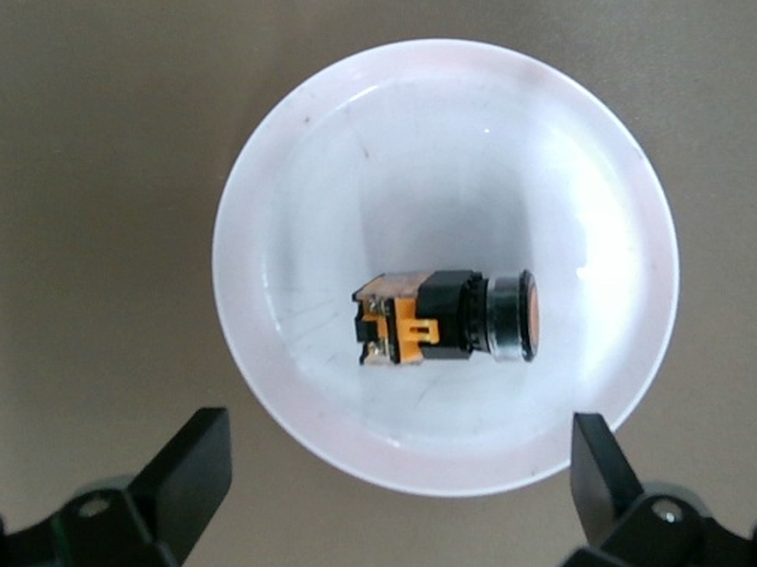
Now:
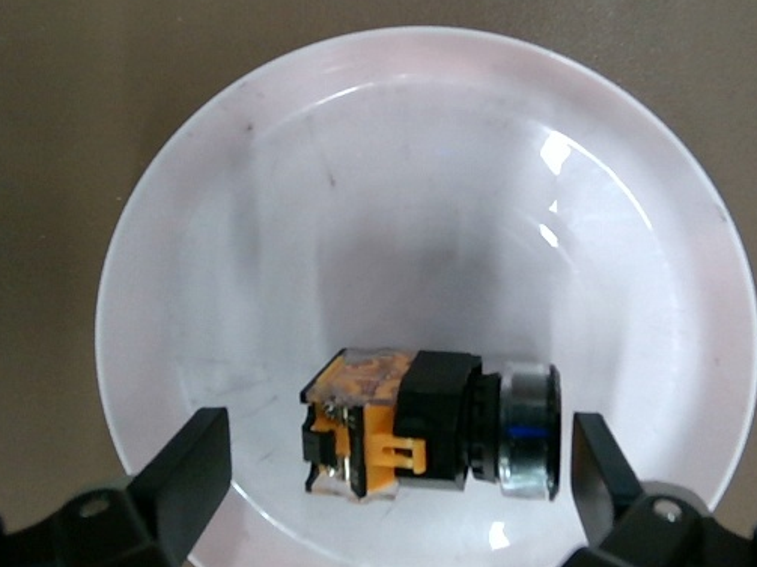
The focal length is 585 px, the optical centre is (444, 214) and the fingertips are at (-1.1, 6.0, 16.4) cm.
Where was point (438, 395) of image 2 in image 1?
[445, 290]
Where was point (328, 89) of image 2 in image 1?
[359, 88]
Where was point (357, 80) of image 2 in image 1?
[379, 80]
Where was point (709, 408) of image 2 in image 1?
[649, 301]
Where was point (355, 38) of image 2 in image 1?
[375, 51]
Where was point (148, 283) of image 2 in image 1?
[244, 236]
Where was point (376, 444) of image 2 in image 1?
[405, 326]
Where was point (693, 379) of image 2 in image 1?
[637, 282]
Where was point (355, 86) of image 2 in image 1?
[378, 85]
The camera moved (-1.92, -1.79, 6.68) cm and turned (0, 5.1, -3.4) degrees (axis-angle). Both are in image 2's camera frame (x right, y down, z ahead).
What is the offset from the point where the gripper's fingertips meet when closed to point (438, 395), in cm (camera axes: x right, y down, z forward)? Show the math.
Same point in image 1: (445, 290)
Lens distortion: small
Corrected for the turn = (445, 290) rotated by (0, -5.1, 3.4) degrees = (388, 289)
Parallax in y = 289 - 395 = -106 px
Pixels from centre = 289 - 214 = 75 px
Depth = (focal length * move down - pixels from centre * move ahead) / parallax = (585 * (-1.79) - 75 * 6.68) / (-106) = (-1047.15 - 501) / (-106) = -1548.15 / (-106) = 14.6 cm
Right of the camera = (x - centre x) * depth / focal length = (438 - 444) * 14.6 / 585 = -0.1 cm
Down from the camera = (y - centre y) * depth / focal length = (395 - 214) * 14.6 / 585 = 4.5 cm
Offset = (right, down, depth) - fingertips = (-0.1, 4.5, 14.6) - (-1.1, 6.0, 16.4) = (1.0, -1.5, -1.8) cm
Would the fingertips close on that exact spot? maybe
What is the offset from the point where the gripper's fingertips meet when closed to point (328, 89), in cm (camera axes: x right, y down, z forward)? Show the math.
Same point in image 1: (359, 88)
Lens distortion: small, but there's too little parallax to triangulate reliably
Estimated depth ~ 16.2 cm
Right of the camera = (x - centre x) * depth / focal length = (328 - 444) * 16.2 / 585 = -3.2 cm
Down from the camera = (y - centre y) * depth / focal length = (89 - 214) * 16.2 / 585 = -3.5 cm
Offset = (right, down, depth) - fingertips = (-3.2, -3.5, 16.2) - (-1.1, 6.0, 16.4) = (-2.1, -9.5, -0.2) cm
Would the fingertips close on that exact spot? no
